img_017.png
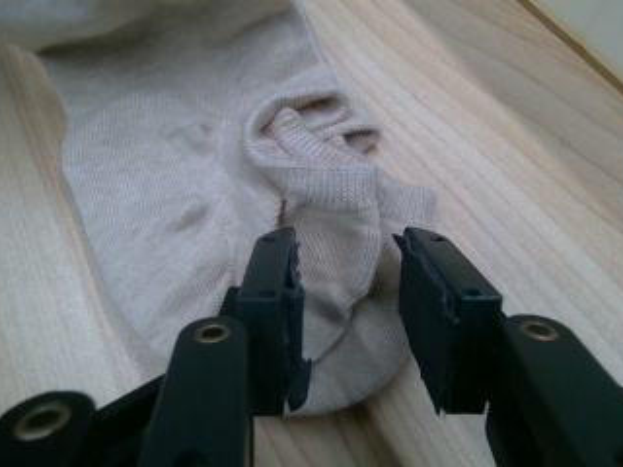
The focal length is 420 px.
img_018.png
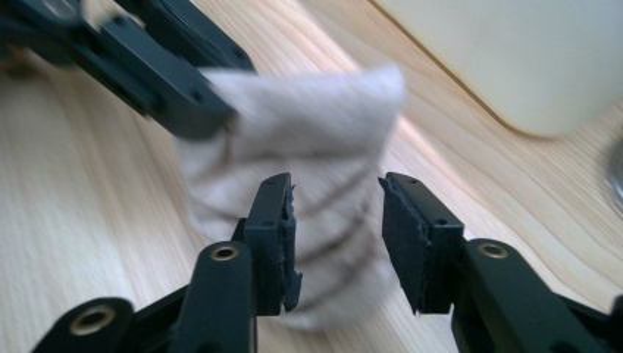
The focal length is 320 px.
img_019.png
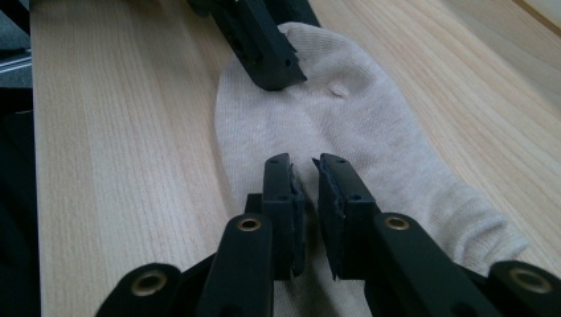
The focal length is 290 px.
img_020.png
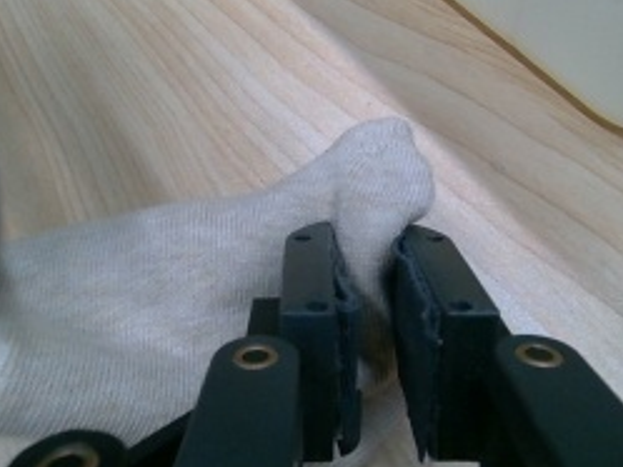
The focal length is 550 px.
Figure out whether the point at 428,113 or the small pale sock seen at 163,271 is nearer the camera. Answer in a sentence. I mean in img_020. The nearer one is the small pale sock seen at 163,271.
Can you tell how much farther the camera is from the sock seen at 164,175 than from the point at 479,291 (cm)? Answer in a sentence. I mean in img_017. The sock seen at 164,175 is 4.6 cm farther back.
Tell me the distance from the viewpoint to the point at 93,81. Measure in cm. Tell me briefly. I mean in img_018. Approximately 16.9 cm.
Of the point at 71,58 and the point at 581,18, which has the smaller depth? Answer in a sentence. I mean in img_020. The point at 581,18 is closer to the camera.
